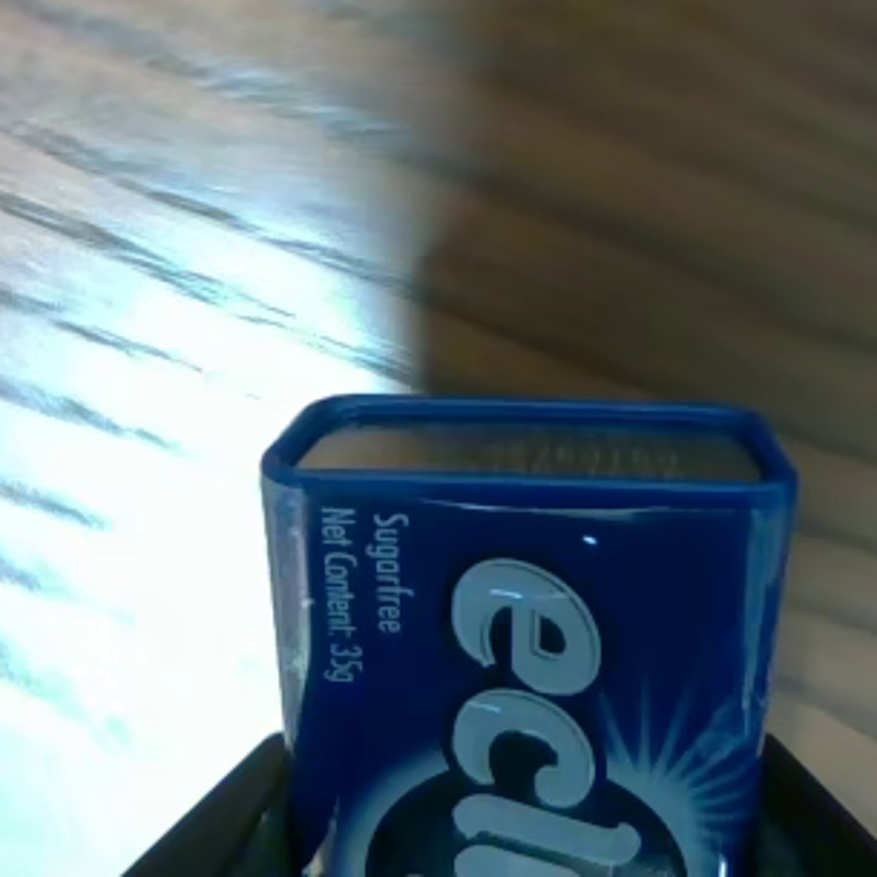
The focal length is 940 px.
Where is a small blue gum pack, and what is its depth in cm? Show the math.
Position in the image: (533, 547)
Edge pixels: (283, 682), (766, 682)
Apparent size = 766 − 283 = 483 px
Real size ≈ 3.7 cm
Distance from the camera = focal length × real size ÷ apparent size = 940 × 3.7 ÷ 483 = 7.2 cm
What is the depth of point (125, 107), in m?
0.092
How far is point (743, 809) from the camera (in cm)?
7.3
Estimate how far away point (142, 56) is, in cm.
9.0
